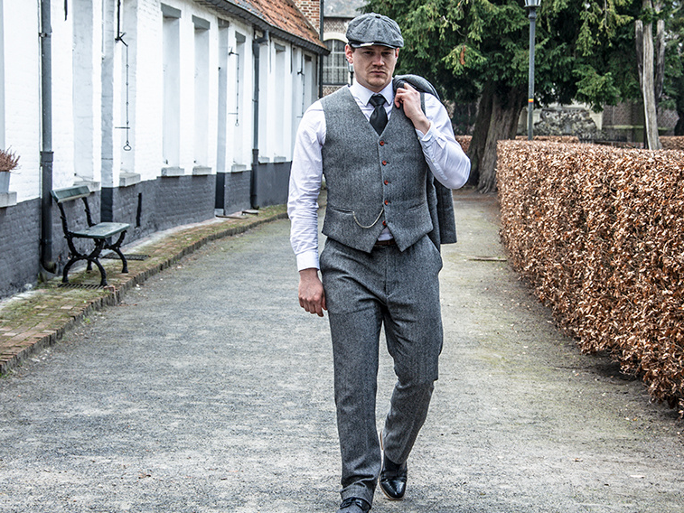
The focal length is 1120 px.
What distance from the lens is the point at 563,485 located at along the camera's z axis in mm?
5108

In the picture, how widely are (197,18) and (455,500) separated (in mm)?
14754

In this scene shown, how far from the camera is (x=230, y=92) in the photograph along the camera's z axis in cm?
2111

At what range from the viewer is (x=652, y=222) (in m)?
6.82

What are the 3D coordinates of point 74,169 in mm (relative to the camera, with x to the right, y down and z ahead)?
(-3176, -1037, 13469)

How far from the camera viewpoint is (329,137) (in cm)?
453

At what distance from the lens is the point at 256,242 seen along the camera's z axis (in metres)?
17.0

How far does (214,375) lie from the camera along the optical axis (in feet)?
24.6

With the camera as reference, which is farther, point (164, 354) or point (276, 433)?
point (164, 354)

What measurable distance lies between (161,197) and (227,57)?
453cm

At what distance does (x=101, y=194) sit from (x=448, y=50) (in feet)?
49.0

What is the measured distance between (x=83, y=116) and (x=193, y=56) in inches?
213

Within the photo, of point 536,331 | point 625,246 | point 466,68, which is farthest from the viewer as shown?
point 466,68

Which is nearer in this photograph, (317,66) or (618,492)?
(618,492)

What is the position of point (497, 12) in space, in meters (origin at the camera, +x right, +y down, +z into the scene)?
(3.66, -5.76, 26.25)

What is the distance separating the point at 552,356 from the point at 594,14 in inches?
750

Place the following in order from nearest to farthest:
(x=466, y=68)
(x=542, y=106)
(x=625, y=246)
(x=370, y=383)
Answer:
(x=370, y=383)
(x=625, y=246)
(x=466, y=68)
(x=542, y=106)

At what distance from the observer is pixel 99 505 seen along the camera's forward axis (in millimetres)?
4729

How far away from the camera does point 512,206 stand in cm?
1356

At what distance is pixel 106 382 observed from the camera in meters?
7.22

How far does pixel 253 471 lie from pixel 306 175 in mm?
1523

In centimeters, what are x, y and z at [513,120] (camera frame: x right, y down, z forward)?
(454, -360, 2952)

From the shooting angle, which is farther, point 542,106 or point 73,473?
point 542,106
